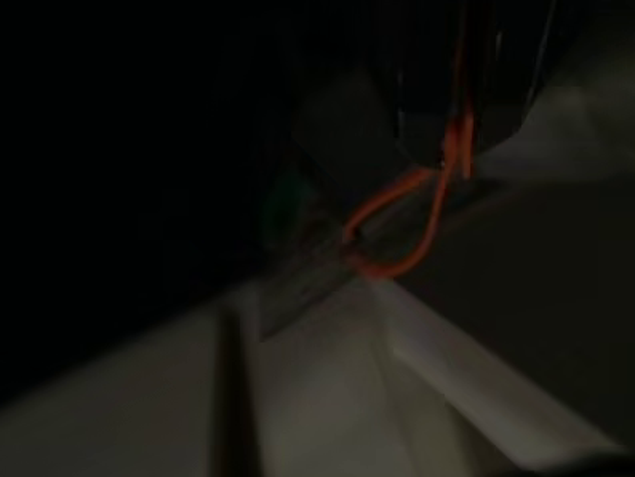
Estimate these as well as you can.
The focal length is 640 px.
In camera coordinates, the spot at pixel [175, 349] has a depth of 84.4 centimeters.
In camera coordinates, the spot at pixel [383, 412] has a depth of 96.4 centimeters.
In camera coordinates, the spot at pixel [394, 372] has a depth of 94.3 centimeters.
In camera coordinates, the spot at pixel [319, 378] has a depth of 92.1 centimeters.
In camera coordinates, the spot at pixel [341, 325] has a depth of 90.0 centimeters.
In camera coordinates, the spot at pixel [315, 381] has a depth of 92.1 centimeters.
